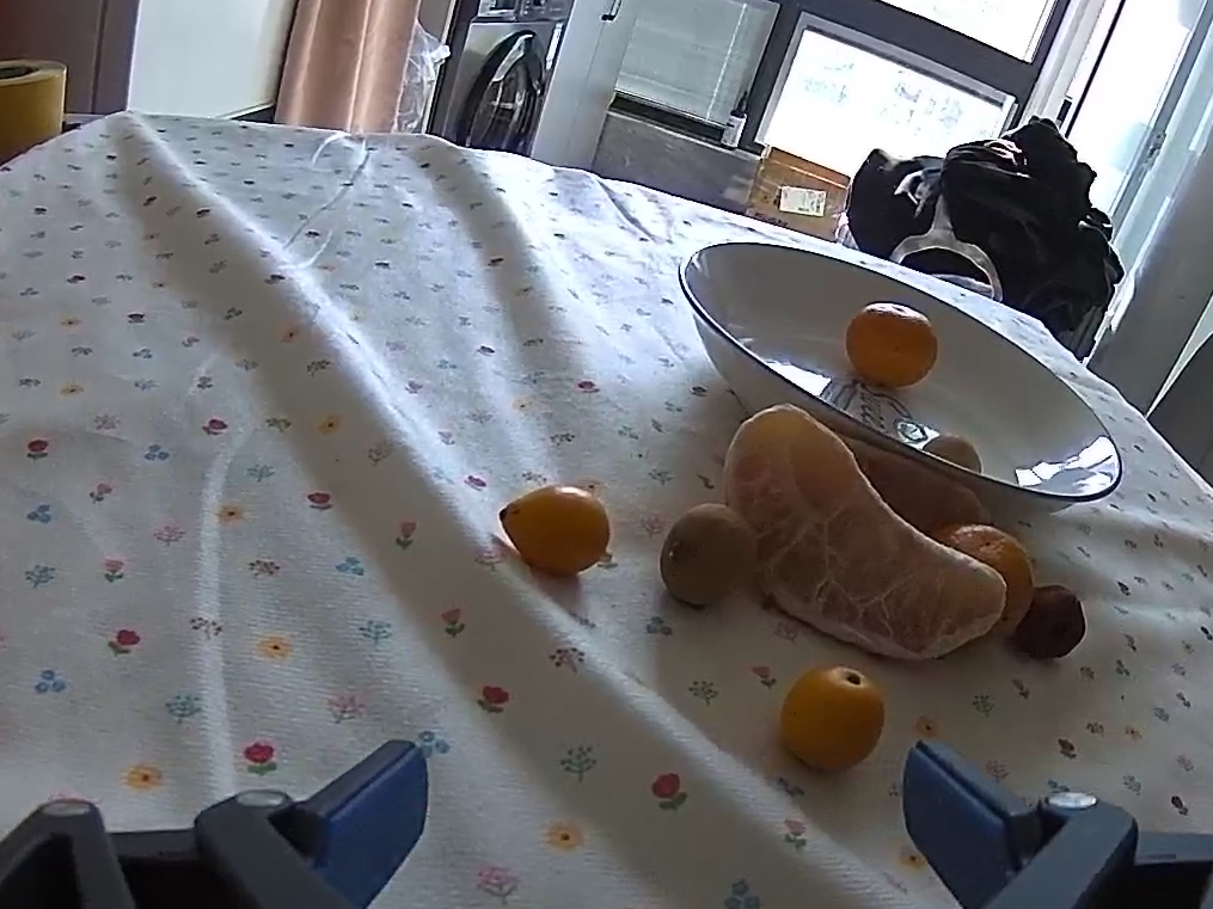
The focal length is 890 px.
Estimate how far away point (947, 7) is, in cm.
236.1
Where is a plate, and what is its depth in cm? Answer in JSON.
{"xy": [775, 308], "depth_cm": 41.3}
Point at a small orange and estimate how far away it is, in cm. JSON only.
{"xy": [834, 707], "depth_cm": 20.9}
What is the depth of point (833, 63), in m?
2.601
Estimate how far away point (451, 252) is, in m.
0.399
